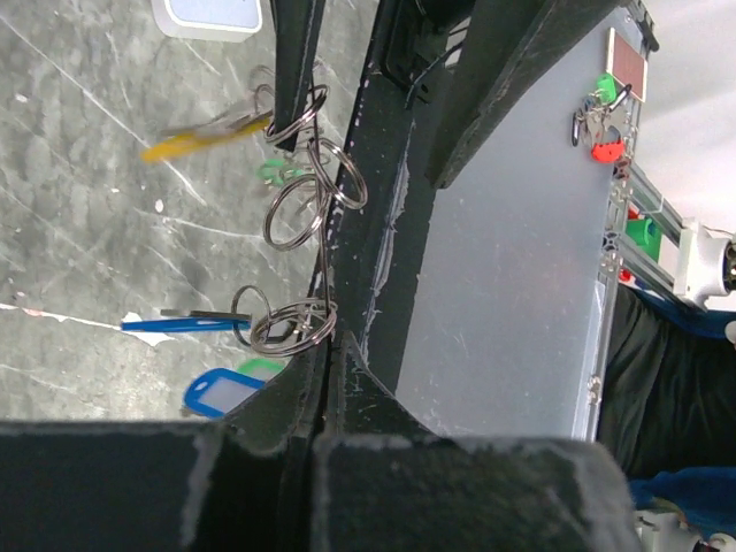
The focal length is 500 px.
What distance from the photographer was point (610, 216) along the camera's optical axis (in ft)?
2.58

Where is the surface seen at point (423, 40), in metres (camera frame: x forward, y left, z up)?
(0.479, -0.054, 0.227)

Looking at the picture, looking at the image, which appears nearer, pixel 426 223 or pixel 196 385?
pixel 196 385

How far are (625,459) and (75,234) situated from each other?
104.1 centimetres

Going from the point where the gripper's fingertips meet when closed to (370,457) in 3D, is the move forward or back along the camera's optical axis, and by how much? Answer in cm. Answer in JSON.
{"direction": "back", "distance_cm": 11.6}

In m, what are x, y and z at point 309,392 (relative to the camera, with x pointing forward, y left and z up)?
(0.093, 0.011, -0.022)

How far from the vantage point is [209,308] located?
0.35 m

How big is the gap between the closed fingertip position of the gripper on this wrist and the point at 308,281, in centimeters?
26.4

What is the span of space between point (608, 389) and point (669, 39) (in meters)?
0.82

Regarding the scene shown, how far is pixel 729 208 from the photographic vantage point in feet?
5.92

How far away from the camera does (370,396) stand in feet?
0.30

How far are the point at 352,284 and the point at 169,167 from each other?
0.18 metres

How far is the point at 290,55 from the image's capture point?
113mm

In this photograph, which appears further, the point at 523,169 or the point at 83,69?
the point at 523,169

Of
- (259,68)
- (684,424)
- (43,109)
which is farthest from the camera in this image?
(684,424)

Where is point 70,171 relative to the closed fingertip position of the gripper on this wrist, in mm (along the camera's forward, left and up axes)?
(143, 169, 81)

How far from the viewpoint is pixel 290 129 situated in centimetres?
13.0

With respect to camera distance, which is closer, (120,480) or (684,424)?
(120,480)

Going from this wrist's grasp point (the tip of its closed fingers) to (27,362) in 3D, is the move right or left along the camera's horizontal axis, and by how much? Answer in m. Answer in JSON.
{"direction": "left", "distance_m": 0.188}

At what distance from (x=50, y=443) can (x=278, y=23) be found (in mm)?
101

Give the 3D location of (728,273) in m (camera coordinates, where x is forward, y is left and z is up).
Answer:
(0.906, -0.652, 0.005)

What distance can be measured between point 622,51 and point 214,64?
0.71 m

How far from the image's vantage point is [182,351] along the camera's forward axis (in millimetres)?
340

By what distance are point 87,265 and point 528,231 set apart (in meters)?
0.50

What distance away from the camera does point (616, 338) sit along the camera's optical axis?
101.7 cm

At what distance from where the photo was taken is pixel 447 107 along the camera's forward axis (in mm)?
144

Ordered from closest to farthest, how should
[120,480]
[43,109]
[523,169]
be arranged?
1. [120,480]
2. [43,109]
3. [523,169]
